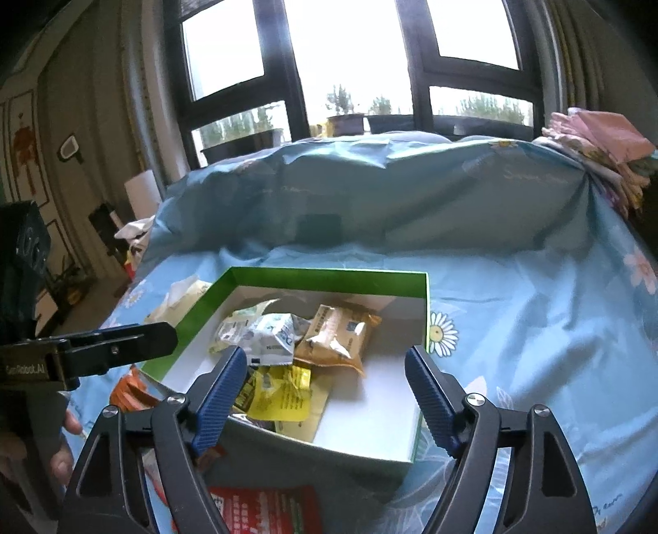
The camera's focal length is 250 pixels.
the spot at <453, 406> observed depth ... 69 millimetres.
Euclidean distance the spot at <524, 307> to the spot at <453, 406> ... 292 millimetres.
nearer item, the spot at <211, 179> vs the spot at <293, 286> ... The spot at <293, 286>.
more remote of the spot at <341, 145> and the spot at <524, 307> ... The spot at <341, 145>.
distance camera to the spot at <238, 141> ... 1152 millimetres.
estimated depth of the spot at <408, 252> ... 428 millimetres.
